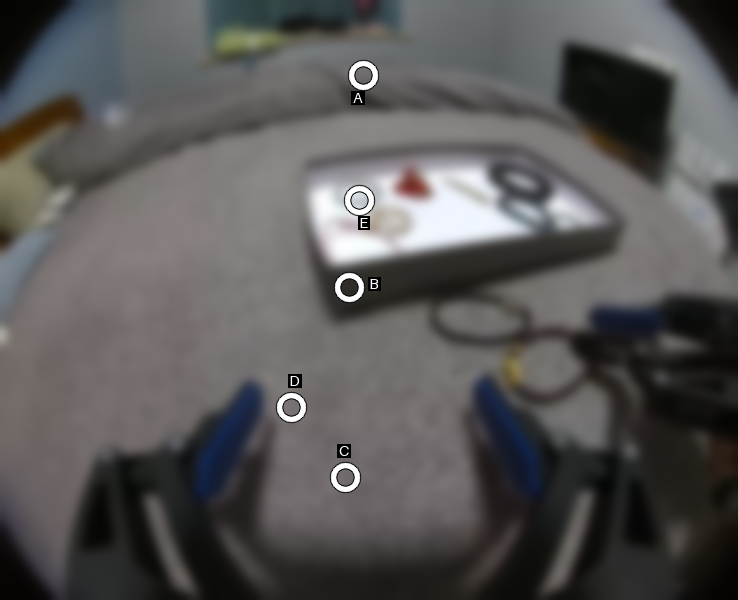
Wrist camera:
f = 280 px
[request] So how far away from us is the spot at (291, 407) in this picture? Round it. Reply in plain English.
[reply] It's roughly 5 in from the lens.
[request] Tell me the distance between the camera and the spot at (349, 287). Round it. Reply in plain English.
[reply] I'd estimate 6 in.
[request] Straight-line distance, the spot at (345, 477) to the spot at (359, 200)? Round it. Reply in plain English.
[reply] Straight line: 9 in.
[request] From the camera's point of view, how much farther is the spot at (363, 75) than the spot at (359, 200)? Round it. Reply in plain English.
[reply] It's 11 in deeper.
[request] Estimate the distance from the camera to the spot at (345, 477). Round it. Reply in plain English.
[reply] The spot at (345, 477) sits about 4 in away.
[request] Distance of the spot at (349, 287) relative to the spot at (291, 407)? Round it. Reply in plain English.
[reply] Best guess: 3 in.
